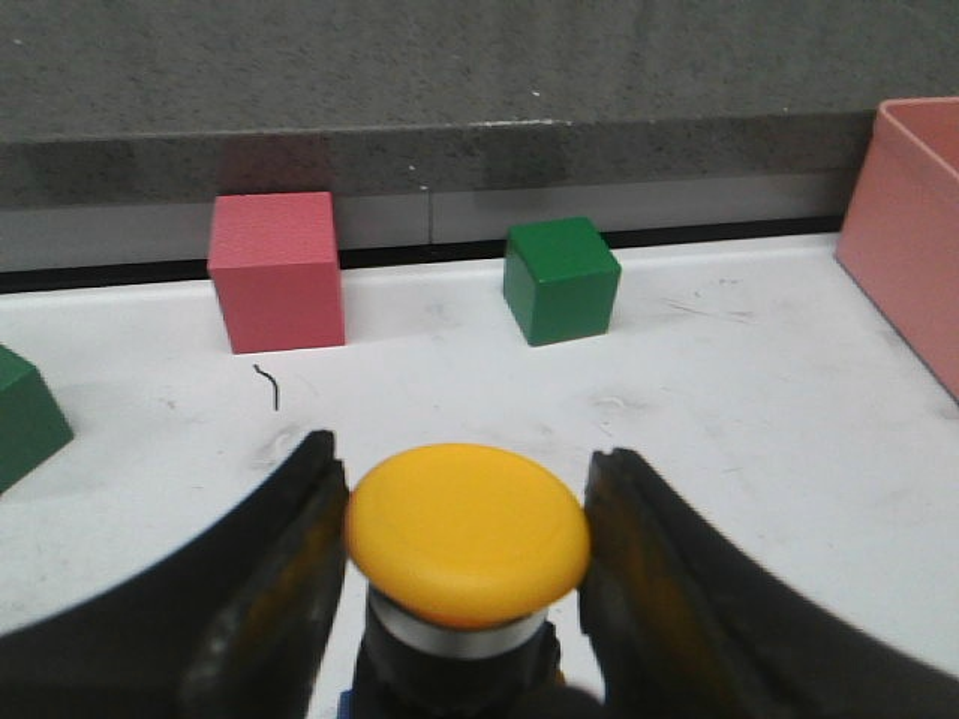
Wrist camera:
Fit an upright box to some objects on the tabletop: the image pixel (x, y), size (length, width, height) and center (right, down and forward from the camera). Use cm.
1. green cube: [561, 279], [5.1, 4.8, 4.9], [4.2, -4.1, 40.9] cm

